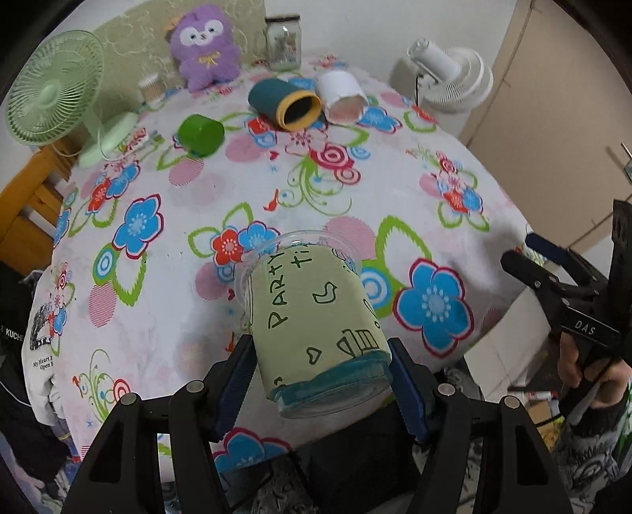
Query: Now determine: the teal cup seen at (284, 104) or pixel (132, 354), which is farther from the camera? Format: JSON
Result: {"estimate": "teal cup seen at (284, 104)"}
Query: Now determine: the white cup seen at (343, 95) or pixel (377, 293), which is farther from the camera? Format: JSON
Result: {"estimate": "white cup seen at (343, 95)"}
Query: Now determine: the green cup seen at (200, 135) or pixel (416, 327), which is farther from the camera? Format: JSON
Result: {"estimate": "green cup seen at (200, 135)"}
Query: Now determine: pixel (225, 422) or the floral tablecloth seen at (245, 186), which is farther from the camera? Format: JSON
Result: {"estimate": "floral tablecloth seen at (245, 186)"}
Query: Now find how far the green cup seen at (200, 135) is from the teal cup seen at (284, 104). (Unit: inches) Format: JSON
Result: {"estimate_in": 4.4}
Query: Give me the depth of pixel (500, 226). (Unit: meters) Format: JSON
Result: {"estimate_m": 0.250}
